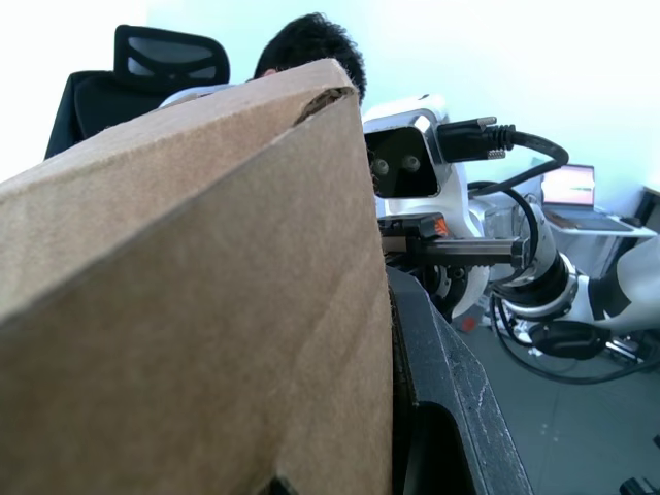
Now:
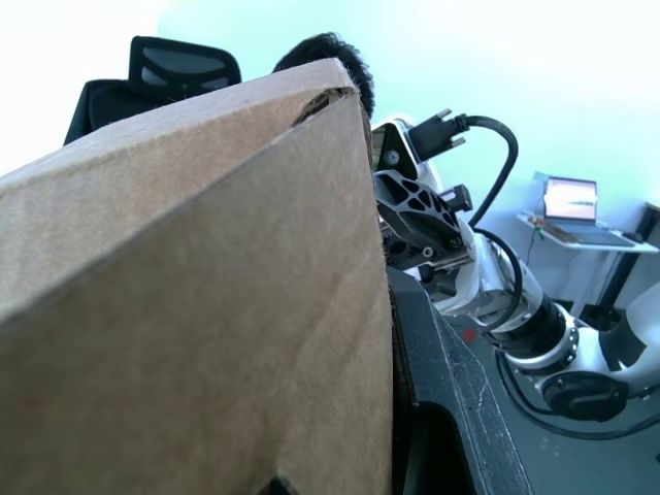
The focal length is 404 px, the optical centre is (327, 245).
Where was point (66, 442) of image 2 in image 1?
on the gripper
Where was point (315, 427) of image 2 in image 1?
moved
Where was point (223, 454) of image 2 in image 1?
moved
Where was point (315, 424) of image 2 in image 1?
moved
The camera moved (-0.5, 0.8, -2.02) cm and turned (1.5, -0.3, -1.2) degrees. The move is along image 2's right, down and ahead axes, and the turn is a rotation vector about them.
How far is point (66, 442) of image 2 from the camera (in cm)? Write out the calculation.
Same point in image 1: it moves with the camera, so can't triangulate
Estimated depth ≈ 8.7 cm
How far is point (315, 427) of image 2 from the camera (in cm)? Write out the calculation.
Same point in image 1: it moved, so can't triangulate
Estimated depth ≈ 9.8 cm
